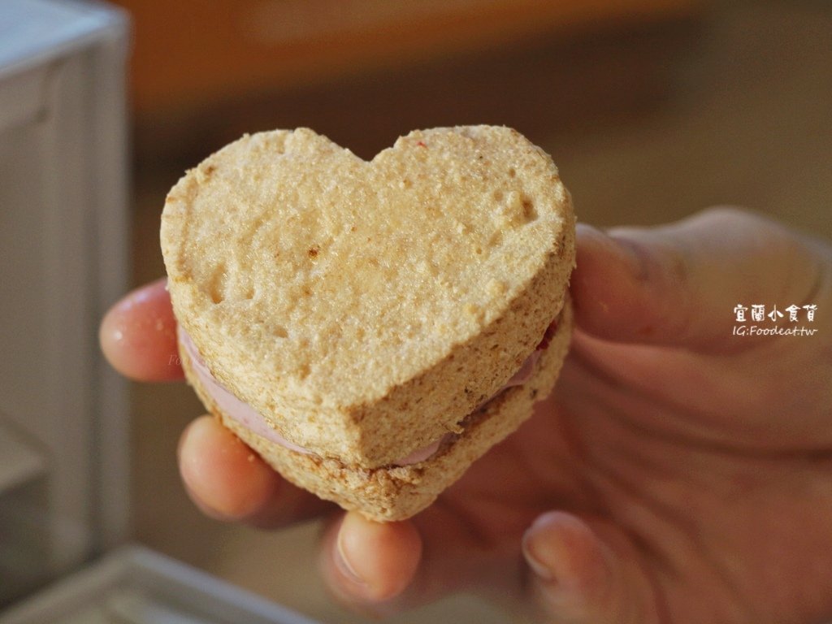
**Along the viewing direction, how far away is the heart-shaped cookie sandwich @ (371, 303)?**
The heart-shaped cookie sandwich @ (371, 303) sits about 20.7 centimeters away.

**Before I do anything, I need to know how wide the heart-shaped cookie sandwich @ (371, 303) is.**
Something like 5.7 centimeters.

